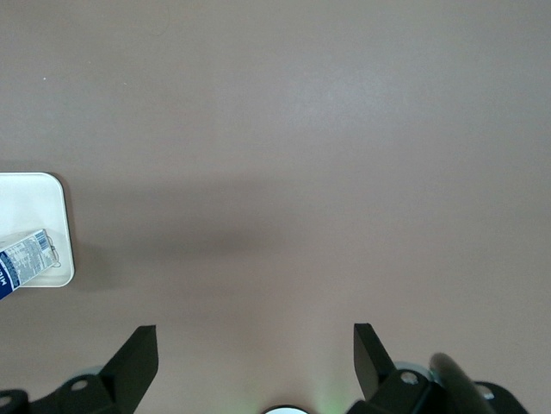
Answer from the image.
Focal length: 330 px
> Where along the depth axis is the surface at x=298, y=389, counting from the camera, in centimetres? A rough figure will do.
Roughly 68 centimetres.
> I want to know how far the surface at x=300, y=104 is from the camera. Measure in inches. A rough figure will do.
It's 22 inches away.
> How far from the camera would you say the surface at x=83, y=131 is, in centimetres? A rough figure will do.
Close to 58 centimetres.
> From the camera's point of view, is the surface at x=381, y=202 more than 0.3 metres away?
Yes
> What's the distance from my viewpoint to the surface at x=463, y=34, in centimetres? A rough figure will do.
Close to 53 centimetres.
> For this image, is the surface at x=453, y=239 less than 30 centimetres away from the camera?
No
